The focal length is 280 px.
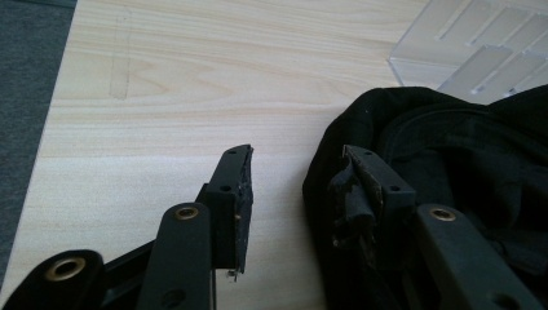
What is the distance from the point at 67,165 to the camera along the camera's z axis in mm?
141

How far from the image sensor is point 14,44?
0.819 meters

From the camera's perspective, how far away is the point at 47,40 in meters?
0.855

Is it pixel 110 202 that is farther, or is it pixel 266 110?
pixel 266 110

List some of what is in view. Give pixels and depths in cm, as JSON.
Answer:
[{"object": "cap", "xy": [467, 169], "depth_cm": 17.0}]

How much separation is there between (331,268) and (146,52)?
0.180 m

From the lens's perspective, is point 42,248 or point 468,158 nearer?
point 42,248

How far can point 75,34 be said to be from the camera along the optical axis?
18.6 cm

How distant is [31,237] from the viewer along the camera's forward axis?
12.2 cm

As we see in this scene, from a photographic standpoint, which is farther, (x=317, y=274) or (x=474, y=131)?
(x=474, y=131)

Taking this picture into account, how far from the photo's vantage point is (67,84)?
0.540ft

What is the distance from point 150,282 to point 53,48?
3.555ft

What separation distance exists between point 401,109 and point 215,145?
0.391ft

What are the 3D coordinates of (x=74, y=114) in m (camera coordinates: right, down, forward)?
(-0.112, -0.023, 0.156)

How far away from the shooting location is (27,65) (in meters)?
0.795

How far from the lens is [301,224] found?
0.157m

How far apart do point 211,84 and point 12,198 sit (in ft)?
2.258

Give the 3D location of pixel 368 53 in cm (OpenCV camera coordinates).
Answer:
(9.0, -9.6, 26.5)
